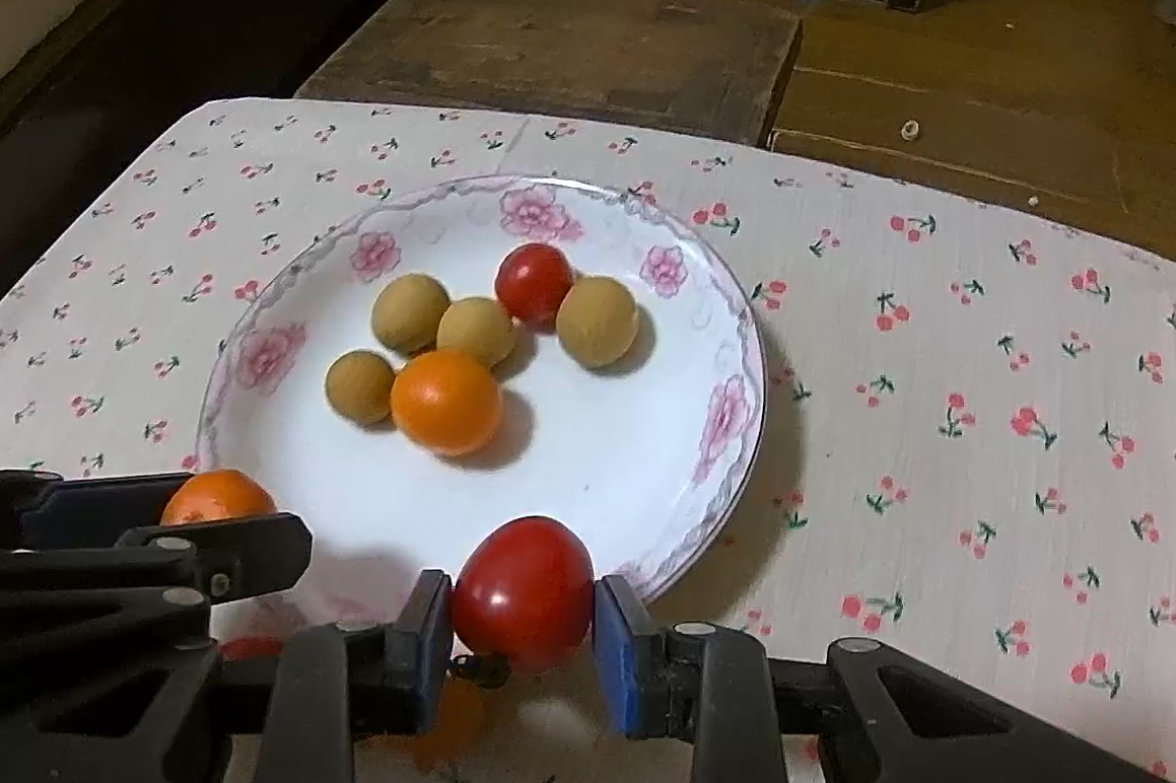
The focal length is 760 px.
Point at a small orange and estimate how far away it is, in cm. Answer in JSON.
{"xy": [445, 395], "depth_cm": 23.3}
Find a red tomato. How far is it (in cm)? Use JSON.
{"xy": [524, 600], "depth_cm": 13.6}
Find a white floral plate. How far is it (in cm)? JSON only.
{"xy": [637, 454], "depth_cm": 23.9}
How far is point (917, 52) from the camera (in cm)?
73.8
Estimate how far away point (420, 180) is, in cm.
34.4
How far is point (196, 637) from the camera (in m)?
0.103
